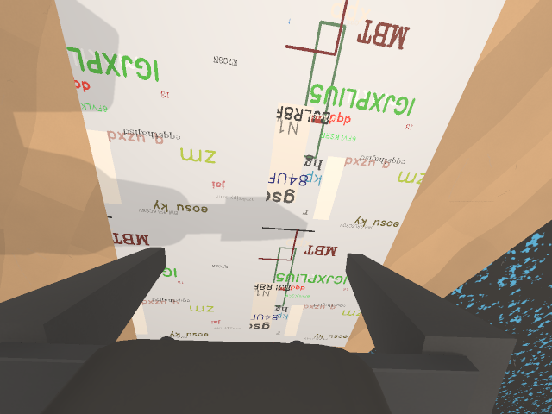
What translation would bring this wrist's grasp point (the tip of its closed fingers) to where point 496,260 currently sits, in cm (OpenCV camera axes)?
(20.8, 1.7, 7.3)

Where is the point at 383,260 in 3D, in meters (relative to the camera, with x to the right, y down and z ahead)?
(0.089, 0.044, 0.205)

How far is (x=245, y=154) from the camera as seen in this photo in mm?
152

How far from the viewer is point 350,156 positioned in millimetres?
157

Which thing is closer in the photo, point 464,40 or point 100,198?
point 464,40

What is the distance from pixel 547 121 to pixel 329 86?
14.2cm

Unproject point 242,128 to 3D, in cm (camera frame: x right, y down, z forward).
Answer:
(-1.9, -4.6, 14.4)

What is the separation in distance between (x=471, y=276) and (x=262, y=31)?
25.7cm

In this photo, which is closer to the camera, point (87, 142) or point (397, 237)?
point (87, 142)

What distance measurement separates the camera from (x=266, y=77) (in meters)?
0.131

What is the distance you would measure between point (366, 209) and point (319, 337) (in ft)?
0.509

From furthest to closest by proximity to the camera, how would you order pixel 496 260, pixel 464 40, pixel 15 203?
pixel 496 260, pixel 15 203, pixel 464 40

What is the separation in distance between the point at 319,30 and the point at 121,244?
185 millimetres

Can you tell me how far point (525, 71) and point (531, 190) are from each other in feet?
0.293

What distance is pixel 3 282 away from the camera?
0.190 metres

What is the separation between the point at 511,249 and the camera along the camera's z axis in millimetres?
214

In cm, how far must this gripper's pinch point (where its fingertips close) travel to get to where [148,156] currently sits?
8.9

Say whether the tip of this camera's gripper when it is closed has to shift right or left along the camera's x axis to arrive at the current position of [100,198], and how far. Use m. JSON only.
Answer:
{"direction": "left", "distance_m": 0.102}

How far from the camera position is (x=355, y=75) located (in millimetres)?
134

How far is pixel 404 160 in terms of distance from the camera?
161 mm

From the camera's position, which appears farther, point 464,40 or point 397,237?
point 397,237

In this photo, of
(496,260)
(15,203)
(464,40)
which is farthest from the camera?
(496,260)

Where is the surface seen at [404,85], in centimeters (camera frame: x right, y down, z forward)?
(7.2, -6.8, 13.8)

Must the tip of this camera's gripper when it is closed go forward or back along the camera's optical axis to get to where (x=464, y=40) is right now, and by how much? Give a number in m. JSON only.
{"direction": "back", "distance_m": 0.018}

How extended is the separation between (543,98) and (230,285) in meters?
0.245

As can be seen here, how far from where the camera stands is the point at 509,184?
0.176 metres

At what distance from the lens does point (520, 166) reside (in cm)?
16.9
